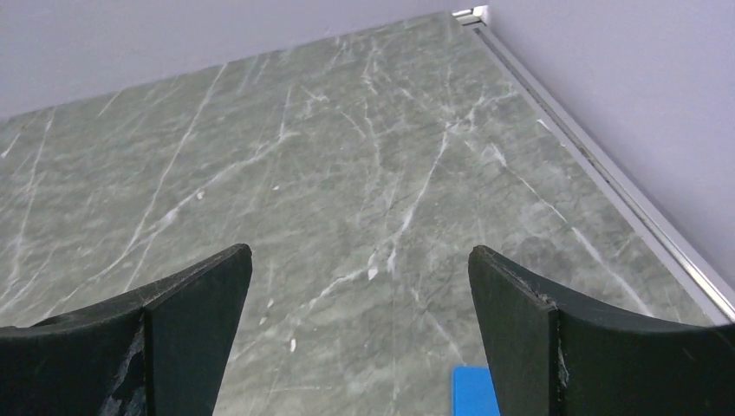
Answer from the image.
For this image, is the point at 115,259 less than 80 centimetres away from the camera?

yes

Please tell me the depth of the point at 444,393 as seen from the camera. Tell me briefly.

Maybe 22.4 centimetres.

Depth of the point at 114,156 from the viewer? Tell me briefly.

42.5 centimetres.

What's the distance to the point at 608,49 from the camera position? Answer in a sentence.

It's roughly 33.7 centimetres from the lens.

